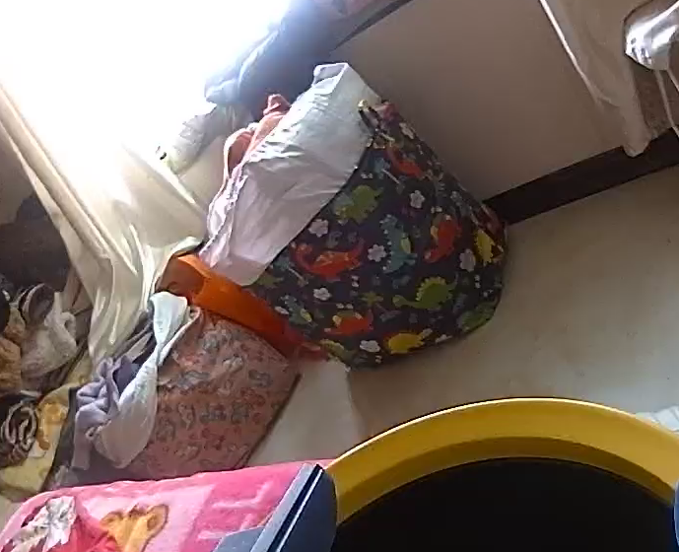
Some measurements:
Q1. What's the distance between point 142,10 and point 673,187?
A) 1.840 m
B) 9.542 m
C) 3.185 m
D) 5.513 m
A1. A

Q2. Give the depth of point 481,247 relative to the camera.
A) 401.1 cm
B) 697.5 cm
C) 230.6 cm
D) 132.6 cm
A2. D

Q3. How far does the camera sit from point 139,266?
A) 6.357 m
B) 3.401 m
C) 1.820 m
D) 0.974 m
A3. C

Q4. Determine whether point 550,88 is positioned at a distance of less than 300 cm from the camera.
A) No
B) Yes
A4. B

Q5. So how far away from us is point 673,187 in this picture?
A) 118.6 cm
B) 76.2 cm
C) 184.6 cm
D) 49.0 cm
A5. A

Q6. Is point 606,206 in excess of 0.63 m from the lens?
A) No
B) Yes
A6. B

